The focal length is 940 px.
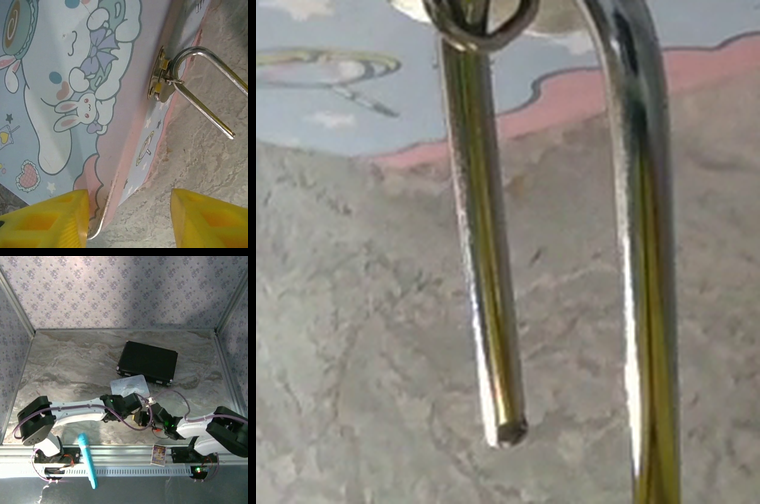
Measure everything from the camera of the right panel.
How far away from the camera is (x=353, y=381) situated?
0.552 ft

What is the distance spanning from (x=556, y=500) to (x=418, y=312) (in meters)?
0.043

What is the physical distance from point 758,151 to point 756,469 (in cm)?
3.6

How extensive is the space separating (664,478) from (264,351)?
133 mm

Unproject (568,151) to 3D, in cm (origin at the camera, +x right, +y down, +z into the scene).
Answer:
(0.9, -1.4, 13.1)

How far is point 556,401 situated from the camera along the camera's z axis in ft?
0.420

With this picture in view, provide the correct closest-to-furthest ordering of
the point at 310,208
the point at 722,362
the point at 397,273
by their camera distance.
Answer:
the point at 722,362, the point at 397,273, the point at 310,208

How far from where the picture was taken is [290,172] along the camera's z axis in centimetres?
19.4

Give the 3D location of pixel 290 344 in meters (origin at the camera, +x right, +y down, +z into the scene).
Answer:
(-0.041, 0.017, 0.188)

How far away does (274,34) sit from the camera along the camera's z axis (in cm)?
9.8

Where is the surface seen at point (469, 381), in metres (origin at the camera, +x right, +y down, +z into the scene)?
(-0.005, 0.019, 0.143)

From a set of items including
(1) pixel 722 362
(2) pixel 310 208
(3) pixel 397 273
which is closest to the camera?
(1) pixel 722 362

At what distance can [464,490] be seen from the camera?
141mm

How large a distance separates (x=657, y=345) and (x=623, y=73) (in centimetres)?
2.1

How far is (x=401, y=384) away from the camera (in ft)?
0.515

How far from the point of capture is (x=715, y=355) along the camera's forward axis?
0.108 m

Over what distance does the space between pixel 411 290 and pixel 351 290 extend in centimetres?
1.9

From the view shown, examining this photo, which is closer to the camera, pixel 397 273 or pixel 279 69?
pixel 279 69

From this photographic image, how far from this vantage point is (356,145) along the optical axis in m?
0.146

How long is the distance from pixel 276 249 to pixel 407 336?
5.1 cm

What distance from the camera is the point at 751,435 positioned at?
103 millimetres

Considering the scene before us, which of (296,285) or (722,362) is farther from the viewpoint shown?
(296,285)

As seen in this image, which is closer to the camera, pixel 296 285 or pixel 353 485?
pixel 353 485
